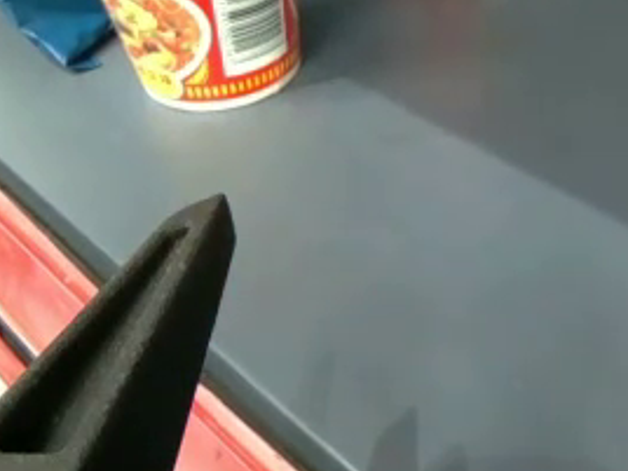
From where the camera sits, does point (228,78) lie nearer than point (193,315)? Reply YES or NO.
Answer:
NO.
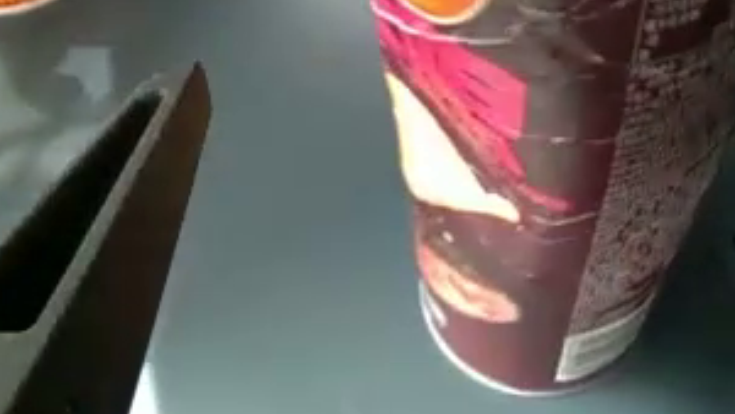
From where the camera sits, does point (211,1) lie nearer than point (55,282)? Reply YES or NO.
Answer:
NO.
